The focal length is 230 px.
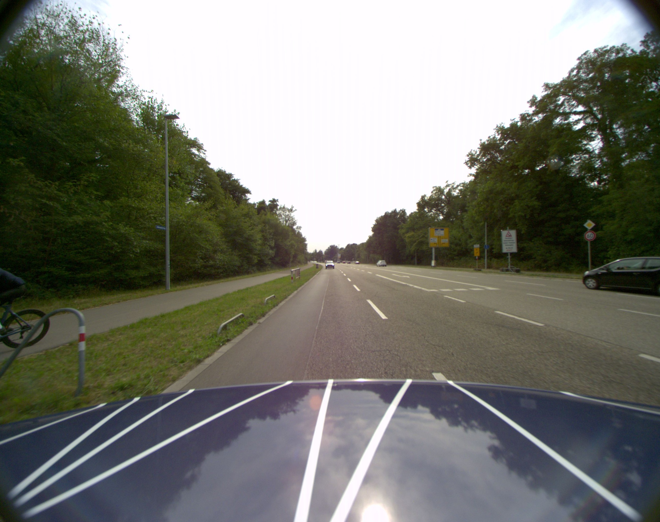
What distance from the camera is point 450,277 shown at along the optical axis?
19858 mm

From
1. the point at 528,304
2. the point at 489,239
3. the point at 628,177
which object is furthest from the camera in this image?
the point at 489,239

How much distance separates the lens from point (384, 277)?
68.3 ft

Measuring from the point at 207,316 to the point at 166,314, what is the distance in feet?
5.16

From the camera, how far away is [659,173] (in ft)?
43.8

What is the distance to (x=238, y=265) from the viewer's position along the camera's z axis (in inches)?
802

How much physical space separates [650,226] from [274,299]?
23.3 meters

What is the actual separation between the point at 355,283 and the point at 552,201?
22.7 m

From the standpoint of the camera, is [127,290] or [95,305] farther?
[127,290]

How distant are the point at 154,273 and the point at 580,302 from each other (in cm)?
1858

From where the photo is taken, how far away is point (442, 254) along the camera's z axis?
44.0 meters

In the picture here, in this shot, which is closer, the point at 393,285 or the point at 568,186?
the point at 393,285

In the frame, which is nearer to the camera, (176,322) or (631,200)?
(176,322)

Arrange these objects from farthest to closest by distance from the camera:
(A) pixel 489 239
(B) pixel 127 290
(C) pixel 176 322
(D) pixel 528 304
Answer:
(A) pixel 489 239
(B) pixel 127 290
(D) pixel 528 304
(C) pixel 176 322

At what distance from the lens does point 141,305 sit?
874 cm

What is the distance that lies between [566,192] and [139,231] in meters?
35.4

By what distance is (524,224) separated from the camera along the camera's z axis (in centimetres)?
2257

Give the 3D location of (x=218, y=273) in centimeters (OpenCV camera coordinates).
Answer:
(-999, 90, 2043)

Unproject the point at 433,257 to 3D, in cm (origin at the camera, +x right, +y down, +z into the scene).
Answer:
(2231, -132, 5062)

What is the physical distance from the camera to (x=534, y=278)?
1689 centimetres

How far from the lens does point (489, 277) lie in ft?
62.7

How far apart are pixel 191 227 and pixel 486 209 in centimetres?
3092

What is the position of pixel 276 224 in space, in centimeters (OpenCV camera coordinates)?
(-1041, -730, 4394)
